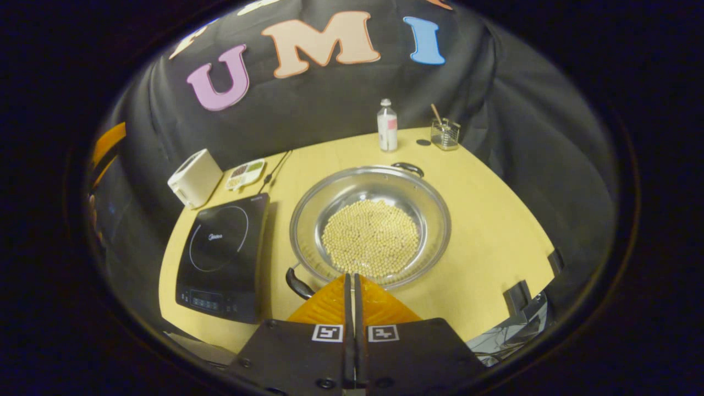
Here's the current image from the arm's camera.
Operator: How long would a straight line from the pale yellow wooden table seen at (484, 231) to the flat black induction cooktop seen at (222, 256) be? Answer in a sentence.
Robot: They're about 55 centimeters apart.
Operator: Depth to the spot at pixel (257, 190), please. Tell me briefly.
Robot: Roughly 49 centimeters.
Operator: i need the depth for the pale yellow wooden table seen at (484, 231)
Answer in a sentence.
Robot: The pale yellow wooden table seen at (484, 231) sits about 29 centimeters away.
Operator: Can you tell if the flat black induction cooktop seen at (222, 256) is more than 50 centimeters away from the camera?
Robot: Nope
